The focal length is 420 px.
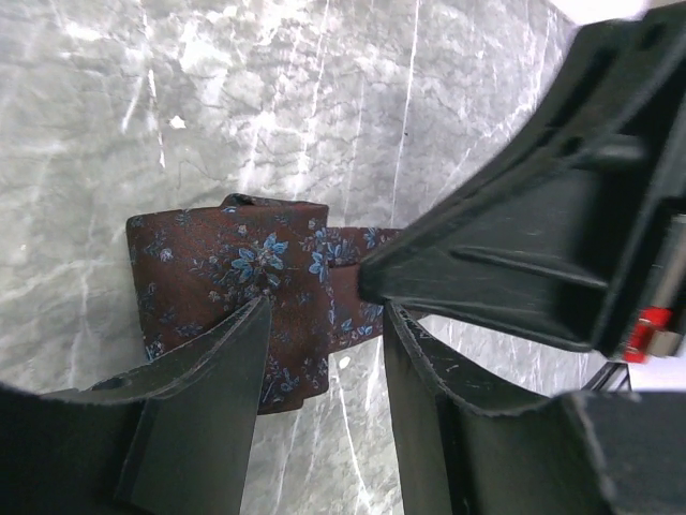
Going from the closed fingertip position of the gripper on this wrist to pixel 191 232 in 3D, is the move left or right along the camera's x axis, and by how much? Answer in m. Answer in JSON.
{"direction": "left", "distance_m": 0.044}

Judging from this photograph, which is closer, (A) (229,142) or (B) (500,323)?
(B) (500,323)

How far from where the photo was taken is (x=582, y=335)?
0.135m

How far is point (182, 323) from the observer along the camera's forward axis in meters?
0.139

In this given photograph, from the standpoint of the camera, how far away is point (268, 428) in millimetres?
191

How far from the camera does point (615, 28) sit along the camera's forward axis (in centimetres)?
12.9

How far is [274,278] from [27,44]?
0.372 feet

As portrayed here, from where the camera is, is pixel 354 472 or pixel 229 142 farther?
pixel 354 472

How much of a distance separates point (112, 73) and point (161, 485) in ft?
0.494

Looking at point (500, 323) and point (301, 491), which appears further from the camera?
point (301, 491)

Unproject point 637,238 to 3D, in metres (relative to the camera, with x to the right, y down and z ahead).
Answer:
(0.085, -0.006, 0.120)

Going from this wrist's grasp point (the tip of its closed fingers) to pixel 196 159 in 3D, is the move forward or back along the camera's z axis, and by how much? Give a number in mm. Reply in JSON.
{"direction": "forward", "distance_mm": 28}

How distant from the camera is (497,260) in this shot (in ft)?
0.442

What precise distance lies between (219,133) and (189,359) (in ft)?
0.412

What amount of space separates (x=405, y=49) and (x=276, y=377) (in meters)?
0.245

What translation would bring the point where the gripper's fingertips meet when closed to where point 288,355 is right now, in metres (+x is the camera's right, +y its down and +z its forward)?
(-0.014, 0.017, 0.005)

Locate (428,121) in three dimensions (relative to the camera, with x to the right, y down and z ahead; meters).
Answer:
(0.063, -0.100, 0.304)

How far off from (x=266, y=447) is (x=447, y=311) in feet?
0.353

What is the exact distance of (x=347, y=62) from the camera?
24.9 cm

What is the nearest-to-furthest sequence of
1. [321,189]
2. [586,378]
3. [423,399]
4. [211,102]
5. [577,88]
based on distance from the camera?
[423,399]
[577,88]
[211,102]
[321,189]
[586,378]

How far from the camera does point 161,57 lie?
0.558 feet

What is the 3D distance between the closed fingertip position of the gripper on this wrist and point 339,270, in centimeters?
6.0

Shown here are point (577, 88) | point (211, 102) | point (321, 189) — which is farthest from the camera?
point (321, 189)

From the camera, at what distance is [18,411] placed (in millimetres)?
40

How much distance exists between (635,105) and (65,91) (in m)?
0.178

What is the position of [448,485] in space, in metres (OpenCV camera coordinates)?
(0.016, 0.034, 0.063)

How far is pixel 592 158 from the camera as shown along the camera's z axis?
0.383 feet
